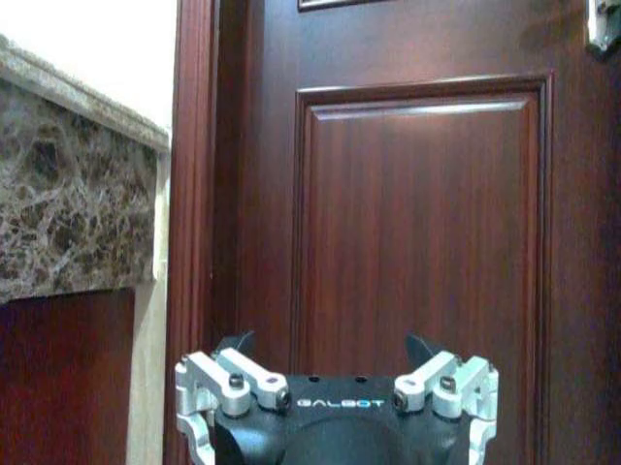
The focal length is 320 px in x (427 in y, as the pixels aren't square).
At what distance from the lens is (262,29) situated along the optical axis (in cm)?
66.0

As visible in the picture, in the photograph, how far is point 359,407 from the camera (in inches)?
4.95

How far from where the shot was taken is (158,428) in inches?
21.72

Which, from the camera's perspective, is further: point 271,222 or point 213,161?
point 271,222

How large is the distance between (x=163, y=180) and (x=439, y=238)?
0.504 meters

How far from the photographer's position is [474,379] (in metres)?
0.137

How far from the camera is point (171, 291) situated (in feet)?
1.779

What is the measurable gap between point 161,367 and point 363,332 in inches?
14.48

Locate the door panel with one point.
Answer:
(418, 241)

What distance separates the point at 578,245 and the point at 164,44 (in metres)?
0.773

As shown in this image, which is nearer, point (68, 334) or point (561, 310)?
point (68, 334)

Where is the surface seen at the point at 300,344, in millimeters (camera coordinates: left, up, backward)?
(28, -158, -623)

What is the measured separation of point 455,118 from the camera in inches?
22.60

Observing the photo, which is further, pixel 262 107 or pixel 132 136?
pixel 262 107

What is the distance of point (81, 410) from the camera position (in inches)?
19.00

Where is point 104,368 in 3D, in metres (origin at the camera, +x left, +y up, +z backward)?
(0.348, -0.163, -0.518)

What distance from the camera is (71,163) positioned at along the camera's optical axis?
41.3 cm

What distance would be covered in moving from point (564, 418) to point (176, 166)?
73.0 centimetres
